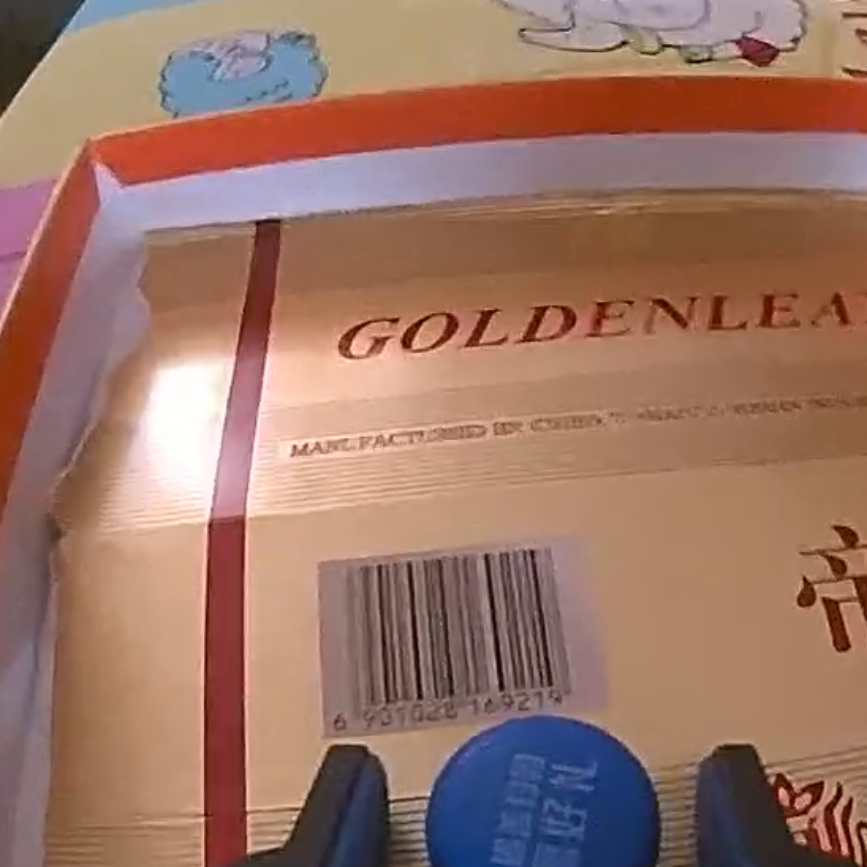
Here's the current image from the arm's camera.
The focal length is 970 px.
From this photo, how wide is the barcode at (x=421, y=636)?
1. 0.036 m
2. 0.017 m
1
Tell me how far into the scene the barcode at (x=421, y=636) sits, measured from the camera.
1. 0.094 m
2. 0.064 m
3. 0.138 m
3
How much distance lies between the barcode at (x=421, y=636) and the blue bottle cap at (x=545, y=821), point to point?
1. 0.039 m
2. 0.025 m
1
the depth at the blue bottle cap at (x=545, y=821)?
1. 0.426 m
2. 0.109 m
3. 0.055 m
4. 0.215 m
2
